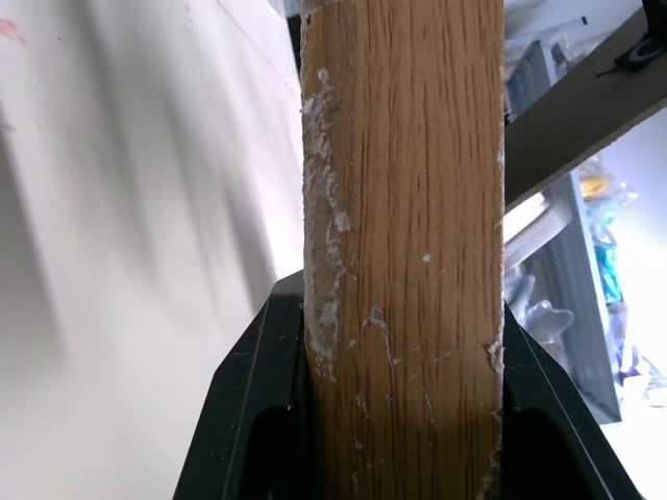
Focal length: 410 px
Of the surface at 190,292 and the surface at 276,18, the more remote from the camera is the surface at 276,18.
Comparing how far the surface at 17,164 and the surface at 363,155 are from the camera, the nearer is the surface at 363,155.
Measured from the camera, the surface at 87,342 is one hundred forty-eight millimetres away.
